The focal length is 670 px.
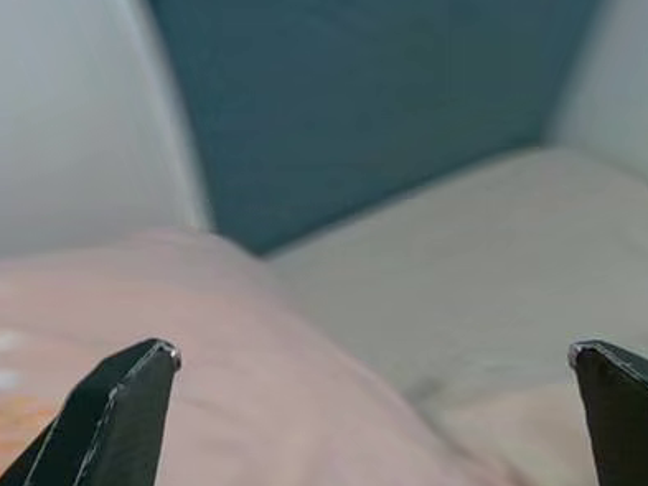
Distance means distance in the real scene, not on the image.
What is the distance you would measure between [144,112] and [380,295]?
361mm

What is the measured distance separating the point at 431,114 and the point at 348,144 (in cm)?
14.2

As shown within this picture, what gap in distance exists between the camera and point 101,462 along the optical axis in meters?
0.077

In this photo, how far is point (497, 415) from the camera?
51.2 cm

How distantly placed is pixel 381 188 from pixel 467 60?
0.659ft

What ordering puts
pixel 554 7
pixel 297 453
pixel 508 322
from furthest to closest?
pixel 554 7 > pixel 508 322 > pixel 297 453

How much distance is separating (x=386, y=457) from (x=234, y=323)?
0.419 ft

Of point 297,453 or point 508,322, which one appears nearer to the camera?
point 297,453

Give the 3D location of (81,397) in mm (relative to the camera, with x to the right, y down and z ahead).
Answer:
(-30, 20, 84)

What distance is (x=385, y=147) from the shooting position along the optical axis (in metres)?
0.874

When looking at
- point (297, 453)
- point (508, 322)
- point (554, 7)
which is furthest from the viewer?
point (554, 7)

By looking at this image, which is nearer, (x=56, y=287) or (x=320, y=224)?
(x=56, y=287)

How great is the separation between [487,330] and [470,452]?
295 millimetres

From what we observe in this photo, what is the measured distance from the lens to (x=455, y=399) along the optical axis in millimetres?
575

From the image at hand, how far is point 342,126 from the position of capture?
0.809 metres

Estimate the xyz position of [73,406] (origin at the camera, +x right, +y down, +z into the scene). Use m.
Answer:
(-0.031, 0.020, 0.082)

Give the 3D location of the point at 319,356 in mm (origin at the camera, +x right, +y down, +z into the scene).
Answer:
(-3, 76, 445)

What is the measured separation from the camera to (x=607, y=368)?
0.324ft

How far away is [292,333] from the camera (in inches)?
17.82

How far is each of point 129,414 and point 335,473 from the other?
312 millimetres

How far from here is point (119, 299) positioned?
0.421 metres

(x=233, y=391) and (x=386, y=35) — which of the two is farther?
(x=386, y=35)

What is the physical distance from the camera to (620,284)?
0.870m
